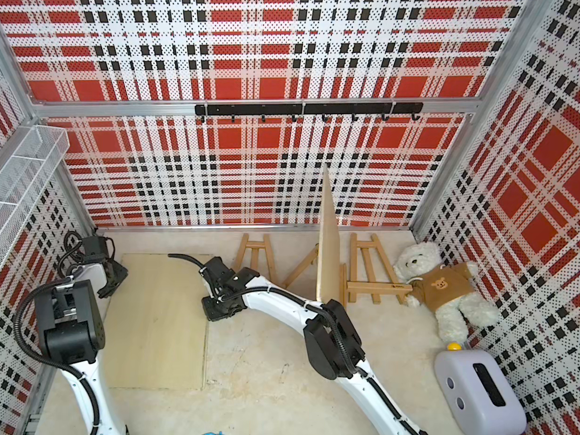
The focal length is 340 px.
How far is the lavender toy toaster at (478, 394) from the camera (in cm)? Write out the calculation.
Edge pixels: (449, 409), (507, 379)
Actual size ≈ 14.3 cm
Apparent size = √((507 − 449)² + (409 − 379)²) = 65 px
Depth = focal length × actual size / apparent size = 340 × 14.3 / 65 = 74.8 cm
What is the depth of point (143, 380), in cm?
88.4
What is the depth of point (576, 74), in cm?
67.7
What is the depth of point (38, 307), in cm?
58.2
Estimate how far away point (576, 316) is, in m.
0.682
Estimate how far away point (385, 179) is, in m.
1.131
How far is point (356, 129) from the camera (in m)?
0.990
